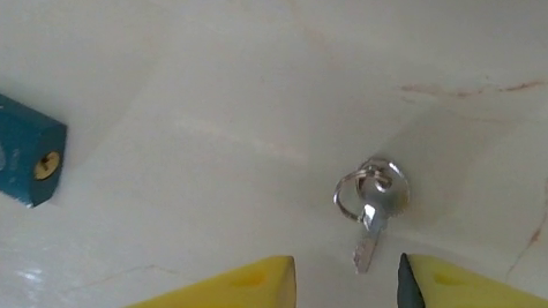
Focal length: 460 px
Prompt: Which way, rightward or leftward in the camera's view, must the blue padlock seen at (16,148) be slid to knock into the key seen at (372,207)?
Response: rightward

Prompt: Which direction should a lid resting on the key seen at (372,207) be shifted in the image to cover the blue padlock seen at (16,148) instead, right or left?
Response: left

